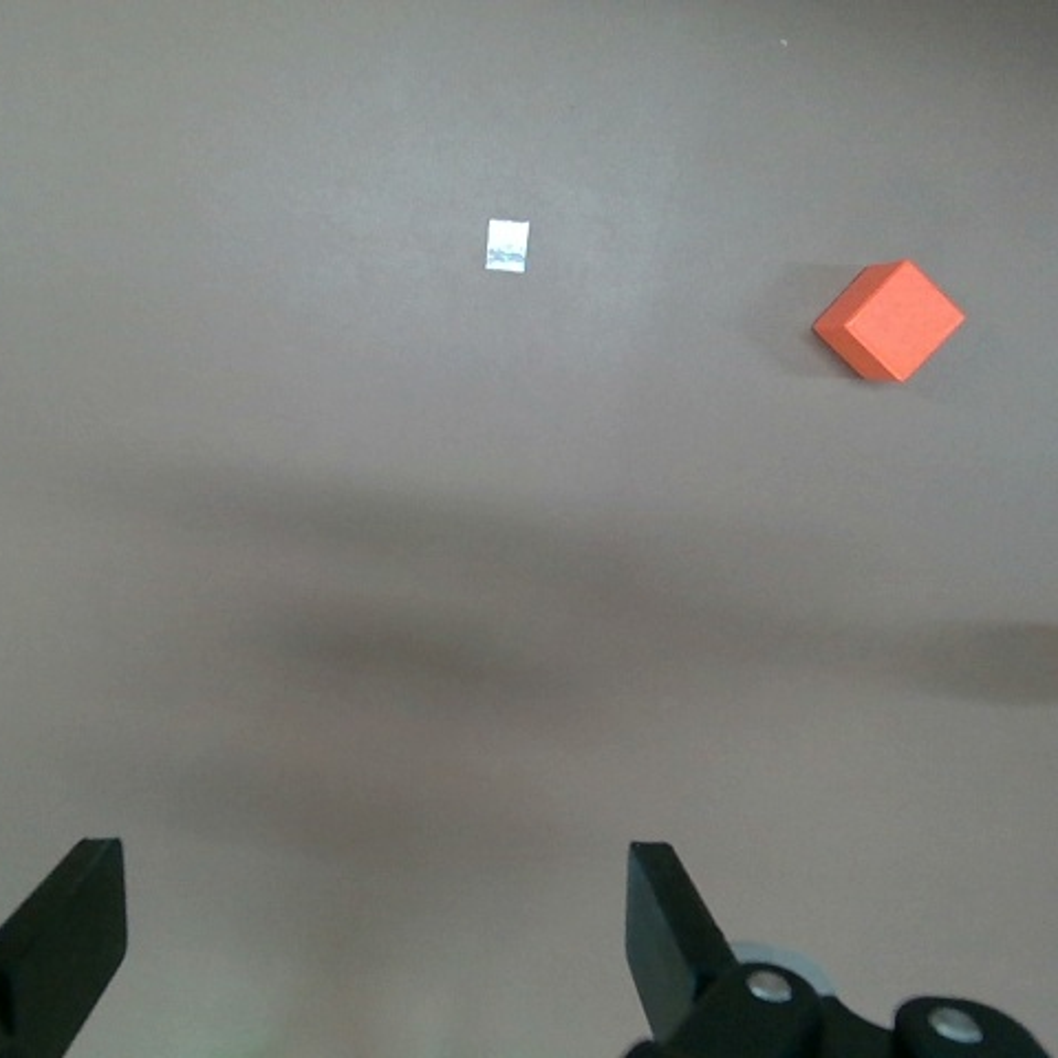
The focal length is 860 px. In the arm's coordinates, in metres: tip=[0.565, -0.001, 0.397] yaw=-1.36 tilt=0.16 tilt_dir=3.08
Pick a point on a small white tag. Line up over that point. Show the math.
Small white tag: pixel (505, 254)
Spot straight below the gripper: (442, 482)
Gap right in the picture ≈ 0.042 m
Gap up in the picture ≈ 0.141 m
Picture right, in the arm's axes = (cos(yaw), sin(yaw)) = (cos(-1.36), sin(-1.36)) = (0.209, -0.978)
Picture up, in the arm's axes = (-sin(yaw), cos(yaw)) = (0.978, 0.209)
Move = gap right · picture right + gap up · picture up = 0.042 · (0.209, -0.978) + 0.141 · (0.978, 0.209) = (0.147, -0.012) m
Goal = tip + move = (0.565, -0.001) + (0.147, -0.012) = (0.712, -0.013) m
Distance to move = √(0.147² + (-0.012)²) = 0.147 m
Lined up already (within 0.02 m)? 0.147 ≥ 0.02, so no
